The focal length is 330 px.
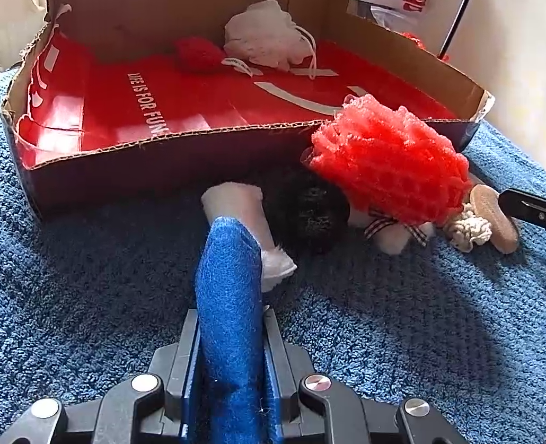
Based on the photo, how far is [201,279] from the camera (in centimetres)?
10.2

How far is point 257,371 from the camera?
0.089 metres

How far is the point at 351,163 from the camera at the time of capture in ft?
0.449

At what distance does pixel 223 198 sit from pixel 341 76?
31.1cm

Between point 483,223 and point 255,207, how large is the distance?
14.9 cm

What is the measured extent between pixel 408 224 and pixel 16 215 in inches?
7.93

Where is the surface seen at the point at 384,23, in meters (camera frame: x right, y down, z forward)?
(0.394, -0.662, 0.912)

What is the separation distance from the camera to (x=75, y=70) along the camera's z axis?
0.745ft

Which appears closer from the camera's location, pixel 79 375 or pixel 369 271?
pixel 79 375

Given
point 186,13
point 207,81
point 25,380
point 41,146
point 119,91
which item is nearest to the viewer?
point 25,380

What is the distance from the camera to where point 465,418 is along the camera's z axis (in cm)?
10.5

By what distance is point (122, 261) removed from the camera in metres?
0.131

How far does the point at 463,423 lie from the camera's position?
103mm

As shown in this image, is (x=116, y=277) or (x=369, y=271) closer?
(x=116, y=277)

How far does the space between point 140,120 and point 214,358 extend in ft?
0.606

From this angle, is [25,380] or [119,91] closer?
[25,380]

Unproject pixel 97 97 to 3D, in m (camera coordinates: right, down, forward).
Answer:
(-0.137, -0.103, 0.222)

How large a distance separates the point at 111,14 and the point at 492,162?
437 millimetres

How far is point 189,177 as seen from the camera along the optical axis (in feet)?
0.528

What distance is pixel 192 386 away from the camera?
2.97 inches

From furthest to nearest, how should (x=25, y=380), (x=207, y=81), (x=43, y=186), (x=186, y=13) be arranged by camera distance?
(x=186, y=13)
(x=207, y=81)
(x=43, y=186)
(x=25, y=380)

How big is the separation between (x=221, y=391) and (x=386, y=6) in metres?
1.276

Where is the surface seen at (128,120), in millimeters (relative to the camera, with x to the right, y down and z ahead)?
(-102, -75, 210)
